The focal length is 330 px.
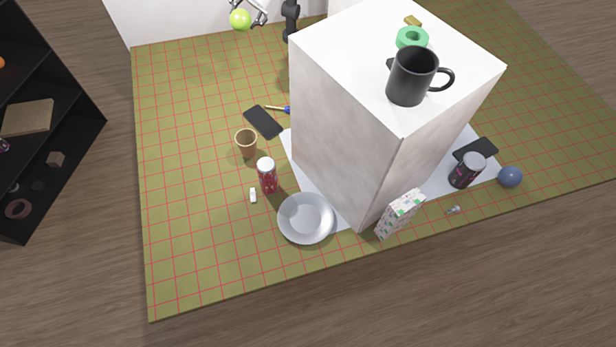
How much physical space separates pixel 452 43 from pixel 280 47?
2.656 feet

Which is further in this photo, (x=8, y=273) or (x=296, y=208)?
(x=8, y=273)

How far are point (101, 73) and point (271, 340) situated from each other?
2014mm

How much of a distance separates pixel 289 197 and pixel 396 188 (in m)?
0.323

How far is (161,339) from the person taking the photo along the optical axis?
1425 millimetres

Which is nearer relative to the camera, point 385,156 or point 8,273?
point 385,156

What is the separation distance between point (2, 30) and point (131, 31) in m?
0.772

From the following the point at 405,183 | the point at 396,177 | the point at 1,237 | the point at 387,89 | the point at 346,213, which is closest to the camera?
the point at 387,89

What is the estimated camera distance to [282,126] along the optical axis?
113.2cm

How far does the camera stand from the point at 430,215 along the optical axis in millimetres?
981

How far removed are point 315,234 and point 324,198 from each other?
0.398 feet

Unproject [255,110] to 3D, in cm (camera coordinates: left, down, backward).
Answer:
(18.4, -22.0, -115.3)

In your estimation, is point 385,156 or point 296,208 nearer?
point 385,156

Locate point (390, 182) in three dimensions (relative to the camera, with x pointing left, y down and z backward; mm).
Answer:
(-183, 21, -727)

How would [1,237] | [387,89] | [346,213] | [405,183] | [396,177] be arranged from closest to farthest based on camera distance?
[387,89]
[396,177]
[405,183]
[346,213]
[1,237]

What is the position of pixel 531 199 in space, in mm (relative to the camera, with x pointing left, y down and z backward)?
(-691, 80, -1017)

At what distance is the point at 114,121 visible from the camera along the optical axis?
6.588ft

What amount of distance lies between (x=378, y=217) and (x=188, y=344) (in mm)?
1051

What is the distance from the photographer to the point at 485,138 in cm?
111.9

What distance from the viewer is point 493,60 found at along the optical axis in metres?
0.650

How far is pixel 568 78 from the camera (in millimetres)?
1292

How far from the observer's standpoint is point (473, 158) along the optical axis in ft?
3.085

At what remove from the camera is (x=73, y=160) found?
1.854 m
